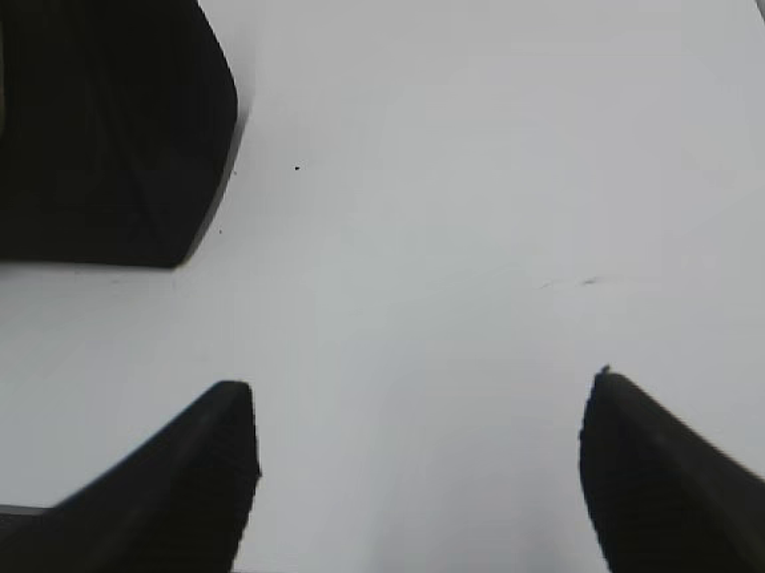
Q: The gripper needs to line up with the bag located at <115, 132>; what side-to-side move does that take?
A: Left by 6in.
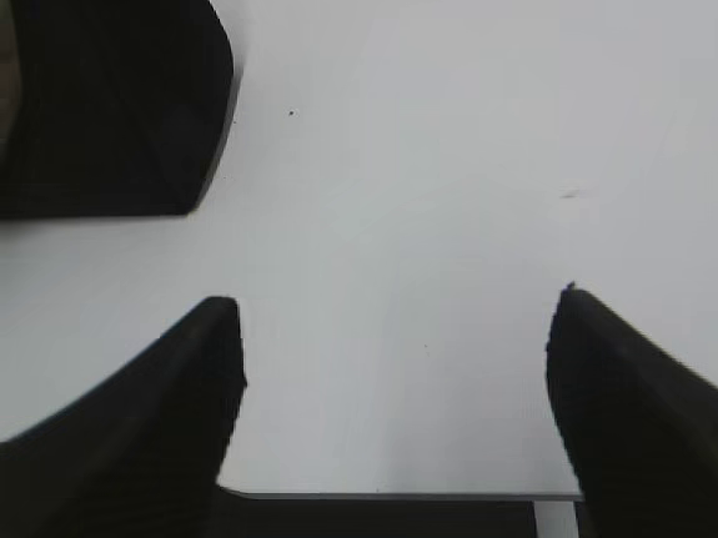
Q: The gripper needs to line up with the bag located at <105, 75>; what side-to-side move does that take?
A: Left by 6in.
